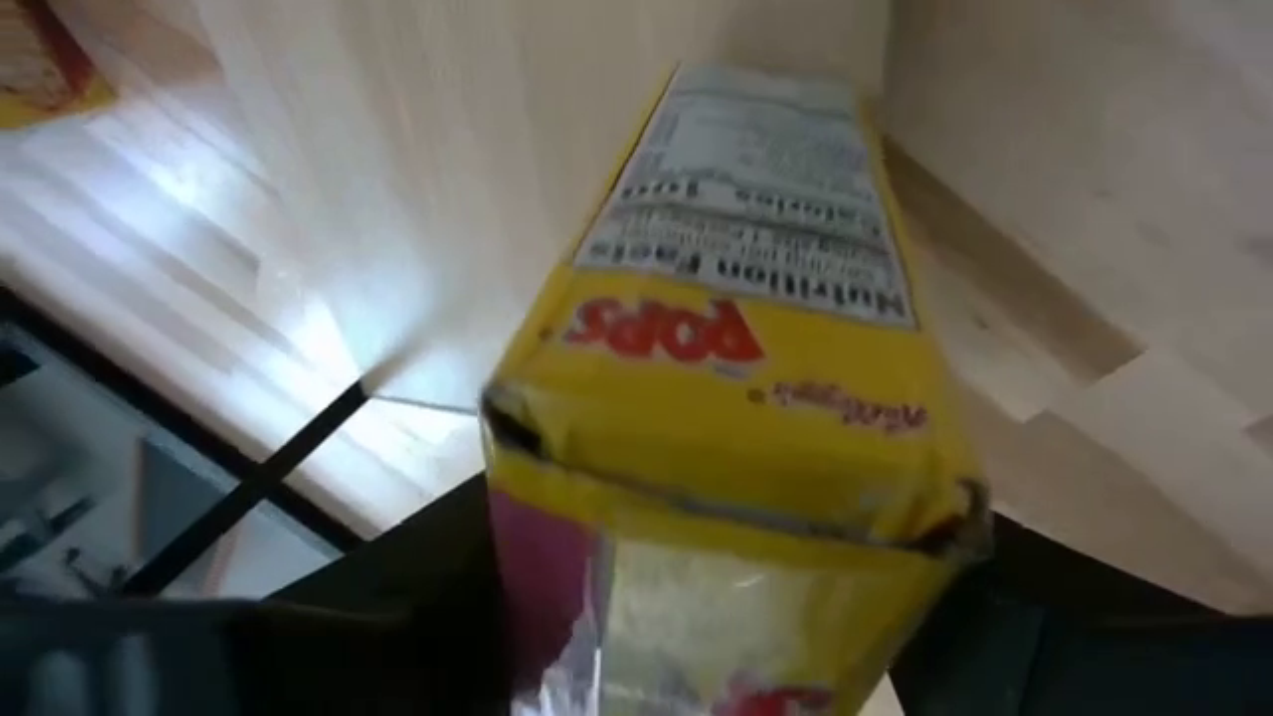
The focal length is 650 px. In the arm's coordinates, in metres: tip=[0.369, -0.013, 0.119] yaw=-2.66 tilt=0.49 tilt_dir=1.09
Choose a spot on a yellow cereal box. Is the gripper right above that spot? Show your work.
Yellow cereal box: pixel (736, 476)
Where the gripper would land: (831, 210)
Error right in the picture ≈ 0.015 m (measured in the arm's xy plane; from this camera angle, the point appears left of the landing spot)
Error up in the picture ≈ 0.039 m (measured in the arm's xy plane; from this camera angle, the point appears below the landing spot)
Picture right, in the arm's axes = (cos(yaw), sin(yaw)) = (cos(-2.66), sin(-2.66)) = (-0.886, -0.463)
Picture up, in the arm's axes = (-sin(yaw), cos(yaw)) = (0.463, -0.886)
Move = error right × picture right + error up × picture up = 0.015 × (-0.886, -0.463) + 0.039 × (0.463, -0.886) = (0.005, -0.041) m
Goal = tip + move = (0.369, -0.013) + (0.005, -0.041) = (0.374, -0.054) m
Length of the move = √(0.005² + (-0.041)²) = 0.041 m
Lined up (within 0.02 m)? 0.041 ≥ 0.02, so no
